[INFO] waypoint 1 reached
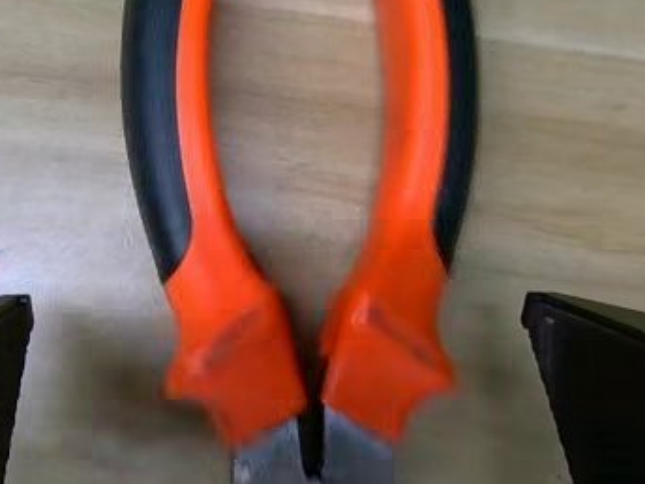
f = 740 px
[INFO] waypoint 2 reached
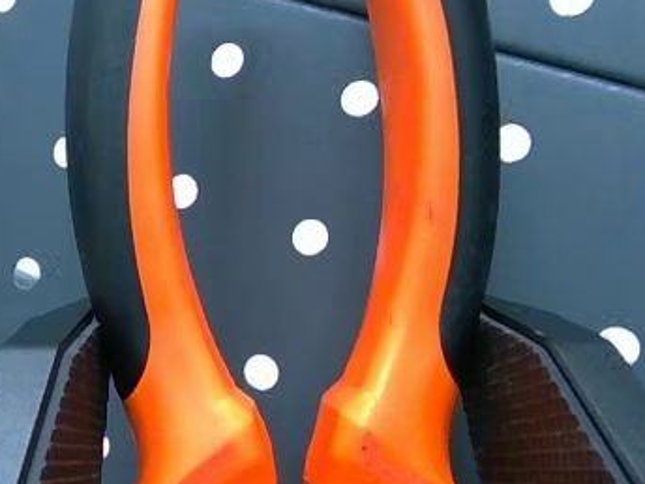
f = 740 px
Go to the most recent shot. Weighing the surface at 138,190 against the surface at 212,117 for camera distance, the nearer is the surface at 138,190.
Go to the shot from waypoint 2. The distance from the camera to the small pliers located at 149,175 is 8.4 centimeters.
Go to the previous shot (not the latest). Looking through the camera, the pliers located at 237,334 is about 10.3 centimeters away.
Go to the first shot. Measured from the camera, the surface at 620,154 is 14.4 centimeters away.
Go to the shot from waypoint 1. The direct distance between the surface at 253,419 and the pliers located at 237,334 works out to 1.2 centimeters.
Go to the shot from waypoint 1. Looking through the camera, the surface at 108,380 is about 11.9 centimeters away.
